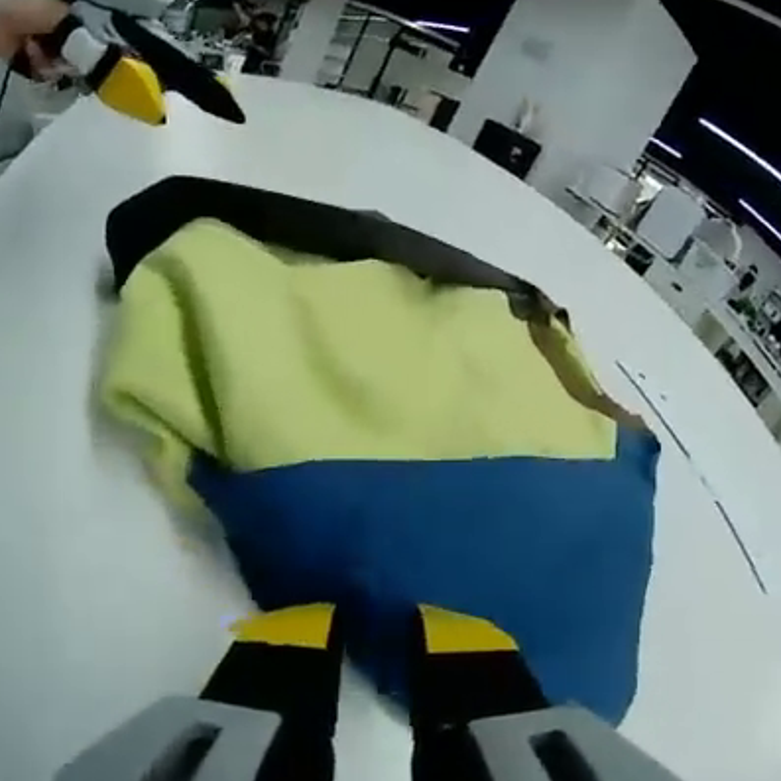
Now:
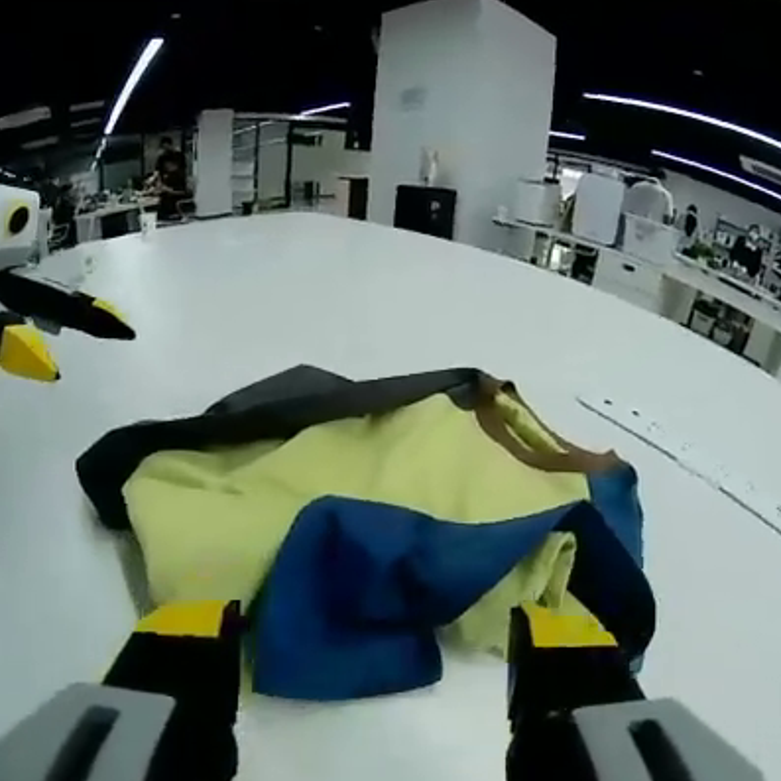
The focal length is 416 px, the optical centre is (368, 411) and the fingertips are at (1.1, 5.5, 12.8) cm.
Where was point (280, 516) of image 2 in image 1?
[312, 338]
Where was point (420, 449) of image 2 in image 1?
[472, 335]
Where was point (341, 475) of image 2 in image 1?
[389, 325]
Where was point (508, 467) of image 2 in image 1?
[551, 387]
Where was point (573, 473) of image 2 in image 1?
[607, 417]
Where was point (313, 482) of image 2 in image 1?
[359, 320]
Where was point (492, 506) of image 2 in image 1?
[530, 420]
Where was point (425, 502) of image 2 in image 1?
[468, 389]
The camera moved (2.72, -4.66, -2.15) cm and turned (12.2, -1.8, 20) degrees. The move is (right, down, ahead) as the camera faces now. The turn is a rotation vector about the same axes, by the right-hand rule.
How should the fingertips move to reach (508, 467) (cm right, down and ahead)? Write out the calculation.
In image 1: (551, 387)
Lens distortion: too large to triangulate
Estimated depth ≈ 28.7 cm
Right of the camera ≈ 10.1 cm
Down from the camera ≈ 4.0 cm
From the fingertips = (right, down, depth) - fingertips = (10.1, 4.0, 28.7) - (1.1, 5.5, 12.8) = (9.0, -1.5, 15.9) cm
Is that point where the fingertips would close? no
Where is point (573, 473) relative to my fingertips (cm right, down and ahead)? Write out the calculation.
In image 1: (607, 417)
Lens distortion: too large to triangulate
Estimated depth ≈ 27.8 cm
Right of the camera ≈ 15.1 cm
Down from the camera ≈ 4.5 cm
From the fingertips = (right, down, depth) - fingertips = (15.1, 4.5, 27.8) - (1.1, 5.5, 12.8) = (14.0, -1.0, 15.0) cm
Is that point where the fingertips would close? no
